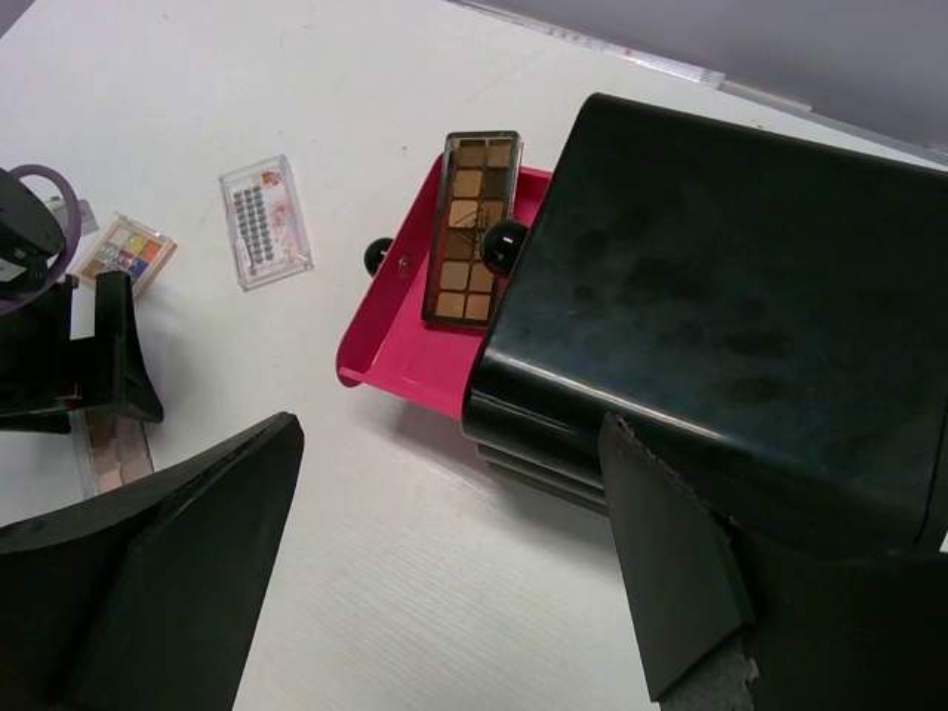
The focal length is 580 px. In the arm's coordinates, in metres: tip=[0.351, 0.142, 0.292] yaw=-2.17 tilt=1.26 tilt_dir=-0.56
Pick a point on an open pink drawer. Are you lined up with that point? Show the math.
Open pink drawer: at (388, 348)
Spot straight below the gripper: (516, 529)
Error right in the image ~ -0.075 m
Error up in the image ~ 0.106 m
Image right, in the arm's axes = (cos(yaw), sin(yaw)) = (cos(-2.17), sin(-2.17)) = (-0.564, -0.826)
Image up, in the arm's axes = (-sin(yaw), cos(yaw)) = (0.826, -0.564)
Move = error right * image right + error up * image up = -0.075 * (-0.564, -0.826) + 0.106 * (0.826, -0.564) = (0.130, 0.002) m
Target = tip + move = (0.351, 0.142) + (0.130, 0.002) = (0.481, 0.144) m
Distance to move = sqrt(0.130**2 + 0.002**2) = 0.130 m
Lined up (within 0.02 m)? 0.130 >= 0.02, so no
